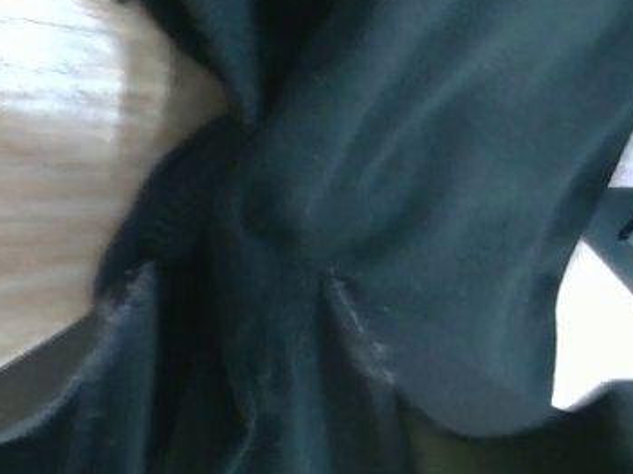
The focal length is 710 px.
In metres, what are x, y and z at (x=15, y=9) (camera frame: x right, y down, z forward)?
(-0.050, -0.037, 0.110)

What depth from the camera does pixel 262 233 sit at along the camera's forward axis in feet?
0.51

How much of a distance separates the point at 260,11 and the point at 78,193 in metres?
0.05

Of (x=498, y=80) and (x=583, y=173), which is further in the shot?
(x=583, y=173)

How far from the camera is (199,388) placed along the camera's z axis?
0.534ft

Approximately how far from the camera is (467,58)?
0.611 ft

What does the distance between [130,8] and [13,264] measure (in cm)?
5.2

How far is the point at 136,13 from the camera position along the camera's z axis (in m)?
0.13

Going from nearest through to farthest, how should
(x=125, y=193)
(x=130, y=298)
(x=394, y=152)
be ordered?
(x=130, y=298) < (x=125, y=193) < (x=394, y=152)

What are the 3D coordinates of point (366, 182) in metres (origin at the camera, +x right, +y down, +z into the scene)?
(0.012, -0.014, 0.179)

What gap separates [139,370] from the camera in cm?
12.2

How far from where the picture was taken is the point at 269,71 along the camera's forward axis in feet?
0.47

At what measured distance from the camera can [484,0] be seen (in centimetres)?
18.3

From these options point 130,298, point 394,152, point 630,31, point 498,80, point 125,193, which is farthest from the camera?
point 630,31

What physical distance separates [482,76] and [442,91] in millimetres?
20

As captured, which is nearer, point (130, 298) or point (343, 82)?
point (130, 298)

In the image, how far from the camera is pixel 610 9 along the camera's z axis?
0.24 m

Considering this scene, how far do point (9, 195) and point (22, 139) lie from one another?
0.01 metres

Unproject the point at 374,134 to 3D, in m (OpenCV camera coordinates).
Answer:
(0.014, -0.025, 0.171)

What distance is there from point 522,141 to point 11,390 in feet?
0.61

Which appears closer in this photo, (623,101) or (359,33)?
(359,33)

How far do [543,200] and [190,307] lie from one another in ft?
0.48

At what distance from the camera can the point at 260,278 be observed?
0.518ft
